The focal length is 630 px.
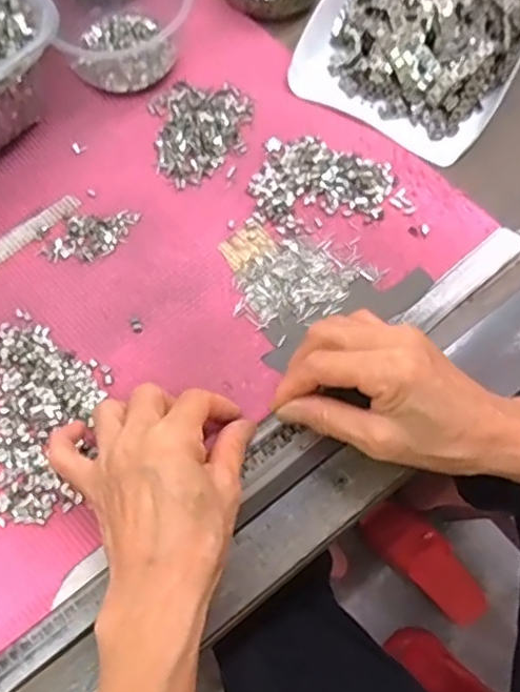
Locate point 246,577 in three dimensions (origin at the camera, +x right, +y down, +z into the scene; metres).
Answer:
(-0.008, 0.136, 0.362)

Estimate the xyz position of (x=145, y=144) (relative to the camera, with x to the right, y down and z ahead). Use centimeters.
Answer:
(-8.6, -14.9, 47.6)

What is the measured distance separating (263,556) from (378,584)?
71.2 centimetres

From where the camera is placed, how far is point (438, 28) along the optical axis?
0.47 metres

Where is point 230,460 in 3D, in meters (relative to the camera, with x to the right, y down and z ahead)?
(-0.017, 0.063, 0.342)

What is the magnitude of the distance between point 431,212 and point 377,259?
53mm

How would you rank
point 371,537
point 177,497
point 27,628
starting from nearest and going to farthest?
point 177,497 → point 27,628 → point 371,537

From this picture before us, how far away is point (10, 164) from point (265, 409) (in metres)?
0.27

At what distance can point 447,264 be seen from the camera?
0.43 m

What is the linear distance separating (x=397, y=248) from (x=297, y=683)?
37.6 centimetres

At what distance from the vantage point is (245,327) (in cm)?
41.7

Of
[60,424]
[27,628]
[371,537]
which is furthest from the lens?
[371,537]

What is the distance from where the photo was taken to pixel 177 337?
414 millimetres

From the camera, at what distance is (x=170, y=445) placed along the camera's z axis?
1.008 ft

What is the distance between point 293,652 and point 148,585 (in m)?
0.32

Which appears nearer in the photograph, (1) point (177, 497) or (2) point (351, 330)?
(1) point (177, 497)

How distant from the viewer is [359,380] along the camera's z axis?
1.074 feet

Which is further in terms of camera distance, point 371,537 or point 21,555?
point 371,537

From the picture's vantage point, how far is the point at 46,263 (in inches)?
17.10

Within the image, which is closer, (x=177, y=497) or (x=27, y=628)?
(x=177, y=497)

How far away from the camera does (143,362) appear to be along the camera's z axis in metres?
0.41

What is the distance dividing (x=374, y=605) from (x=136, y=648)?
0.80 m

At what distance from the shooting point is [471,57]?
474 mm
